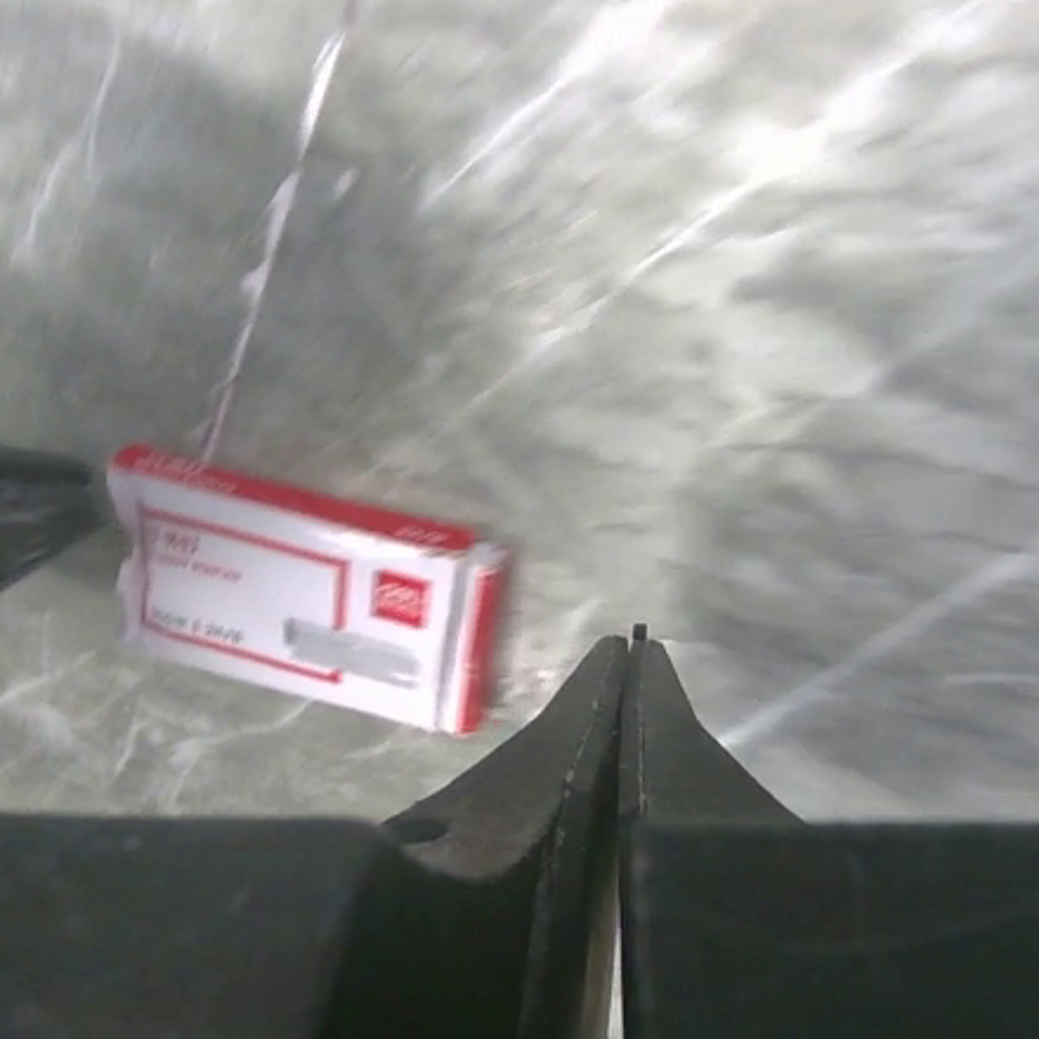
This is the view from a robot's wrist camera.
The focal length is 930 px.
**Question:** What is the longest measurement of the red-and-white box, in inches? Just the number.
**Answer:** 3

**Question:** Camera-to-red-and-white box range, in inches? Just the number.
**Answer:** 7

